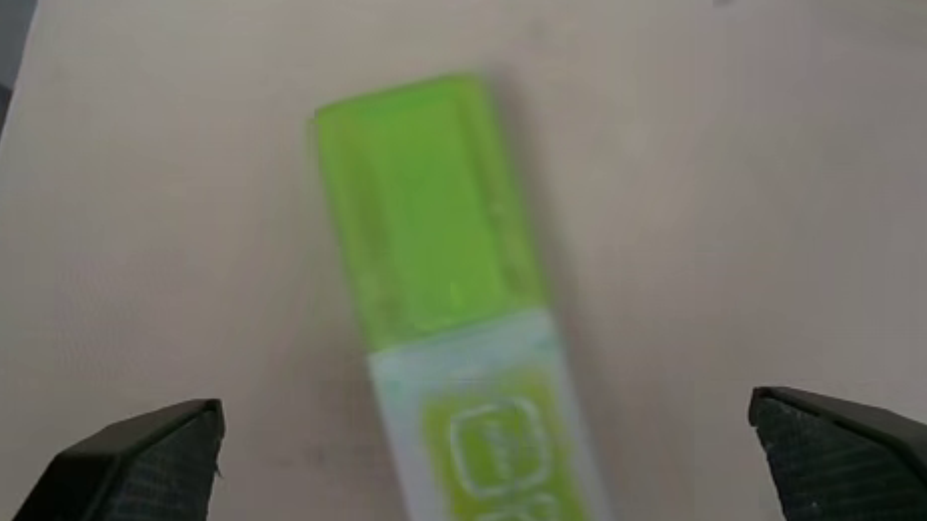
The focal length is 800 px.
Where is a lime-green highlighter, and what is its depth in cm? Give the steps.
Position in the image: (499, 473)
Endpoints: (406, 497), (587, 446)
Size in pixels = √((587 − 406)² + (497 − 446)²) = 188 px
True size ≈ 2.5 cm
Depth = focal length × true size ÷ size in pixels = 800 × 2.5 ÷ 188 = 10.6 cm
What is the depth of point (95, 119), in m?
0.123
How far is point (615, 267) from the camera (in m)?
0.117
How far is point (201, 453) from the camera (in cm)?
9.4
